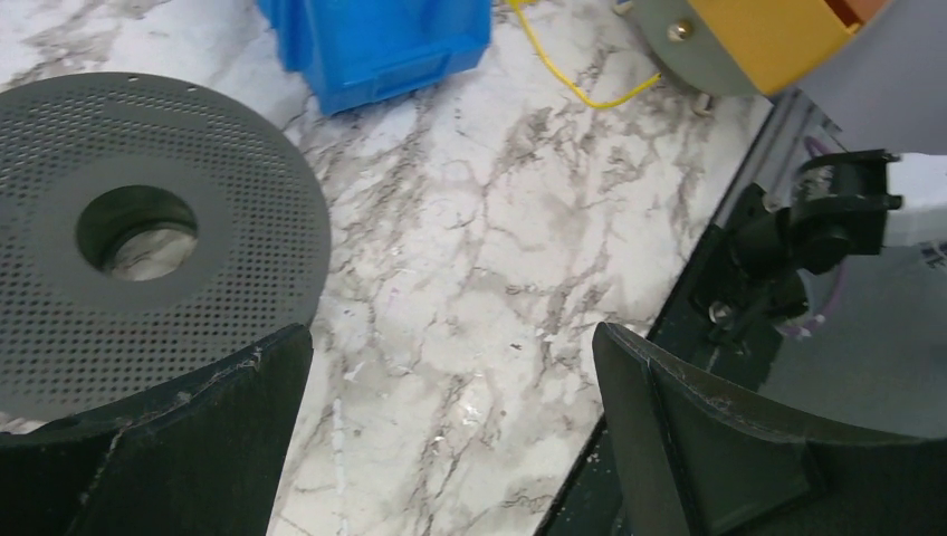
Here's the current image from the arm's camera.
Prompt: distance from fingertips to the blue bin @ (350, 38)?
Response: 36.2 centimeters.

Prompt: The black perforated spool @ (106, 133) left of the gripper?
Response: Yes.

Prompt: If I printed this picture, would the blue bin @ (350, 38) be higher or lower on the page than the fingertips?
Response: Higher.

